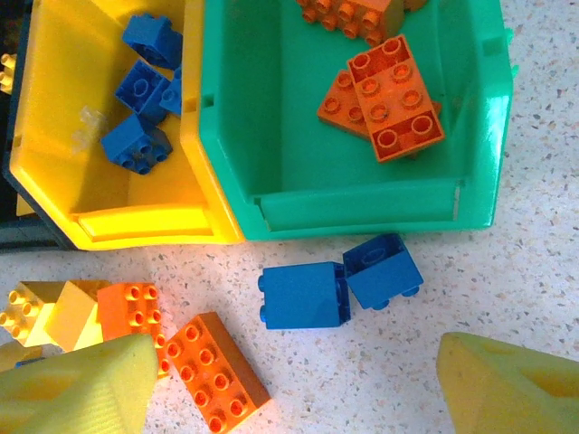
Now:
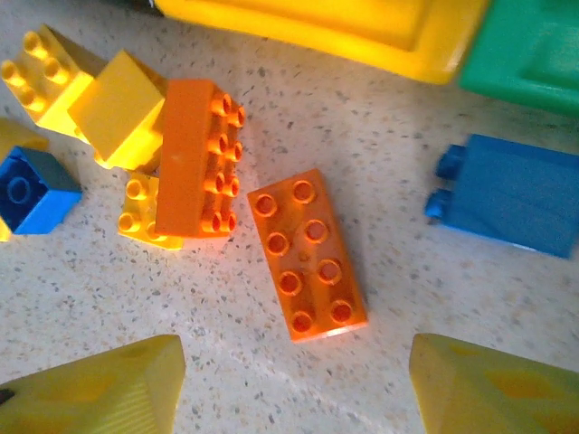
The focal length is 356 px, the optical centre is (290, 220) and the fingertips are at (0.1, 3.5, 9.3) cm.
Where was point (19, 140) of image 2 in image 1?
[18, 358]
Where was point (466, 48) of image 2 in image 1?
[237, 226]
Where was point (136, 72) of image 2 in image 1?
[77, 292]
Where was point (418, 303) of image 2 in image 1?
[299, 381]
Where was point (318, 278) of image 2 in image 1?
[217, 389]
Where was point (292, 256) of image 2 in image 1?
[198, 379]
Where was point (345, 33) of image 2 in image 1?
[180, 235]
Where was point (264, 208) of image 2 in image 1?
[173, 352]
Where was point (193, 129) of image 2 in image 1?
[116, 316]
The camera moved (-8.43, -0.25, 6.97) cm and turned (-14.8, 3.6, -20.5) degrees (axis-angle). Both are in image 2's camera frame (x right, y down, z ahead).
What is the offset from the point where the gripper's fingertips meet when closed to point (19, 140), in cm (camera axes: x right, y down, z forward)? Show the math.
In image 1: (18, 358)
Lens distortion: small
Without the rotation = (18, 358) rotated by (14.8, -3.6, 20.5) degrees = (-26, 159)
Shift in x = -26 − 19 = -45 px
Pixels from centre = -26 − 290 = -316 px
Depth = (focal length × move right − pixels from centre × move ahead) / shift = (356 × (-8.43) − (-316) × 6.97) / (-45) = (-3001.08 − (-2202.52)) / (-45) = -798.56 / (-45) = 17.7 cm
Right of the camera ≈ -13.7 cm
Down from the camera ≈ -4.1 cm
Offset = (right, down, depth) − fingertips = (-13.7, -4.1, 17.7) − (0.1, 3.5, 9.3) = (-13.8, -7.6, 8.4) cm
If I closed now, would that point be between the fingertips? no
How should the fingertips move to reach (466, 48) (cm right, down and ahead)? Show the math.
In image 1: (237, 226)
Lens distortion: small
Without the rotation = (237, 226) rotated by (14.8, -3.6, 20.5) degrees = (230, 109)
Shift in x = 230 − 466 = -236 px
Pixels from centre = 230 − 290 = -60 px
Depth = (focal length × move right − pixels from centre × move ahead) / shift = (356 × (-8.43) − (-60) × 6.97) / (-236) = (-3001.08 − (-418.2)) / (-236) = -2582.88 / (-236) = 10.9 cm
Right of the camera ≈ 5.5 cm
Down from the camera ≈ -5.4 cm
Offset = (right, down, depth) − fingertips = (5.5, -5.4, 10.9) − (0.1, 3.5, 9.3) = (5.4, -8.9, 1.6) cm
If I closed now, would that point be between the fingertips? no
